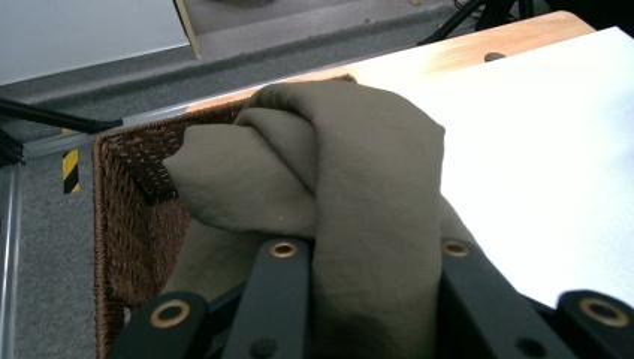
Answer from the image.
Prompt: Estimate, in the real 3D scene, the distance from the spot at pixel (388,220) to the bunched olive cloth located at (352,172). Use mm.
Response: 13 mm

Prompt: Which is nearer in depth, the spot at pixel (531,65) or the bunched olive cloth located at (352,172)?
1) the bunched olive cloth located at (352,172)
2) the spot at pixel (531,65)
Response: 1

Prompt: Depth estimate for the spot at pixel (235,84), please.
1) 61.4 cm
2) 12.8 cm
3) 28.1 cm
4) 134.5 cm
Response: 4

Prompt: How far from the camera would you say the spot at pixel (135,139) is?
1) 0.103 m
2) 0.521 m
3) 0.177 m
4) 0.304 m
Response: 4

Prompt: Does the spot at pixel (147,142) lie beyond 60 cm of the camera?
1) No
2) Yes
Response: 1

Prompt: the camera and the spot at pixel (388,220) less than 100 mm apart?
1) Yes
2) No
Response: 1

